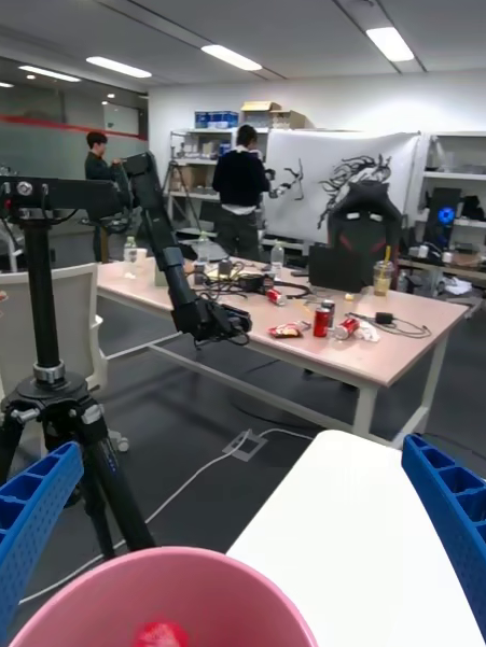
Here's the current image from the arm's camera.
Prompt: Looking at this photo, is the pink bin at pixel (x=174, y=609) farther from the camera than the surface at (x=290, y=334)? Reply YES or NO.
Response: NO

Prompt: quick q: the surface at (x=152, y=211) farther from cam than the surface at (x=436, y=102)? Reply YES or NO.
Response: NO

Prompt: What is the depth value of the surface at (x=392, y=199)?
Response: 554.3 cm

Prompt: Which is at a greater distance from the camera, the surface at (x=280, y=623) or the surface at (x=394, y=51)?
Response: The surface at (x=394, y=51)

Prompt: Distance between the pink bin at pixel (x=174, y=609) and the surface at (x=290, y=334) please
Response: 126.9 cm

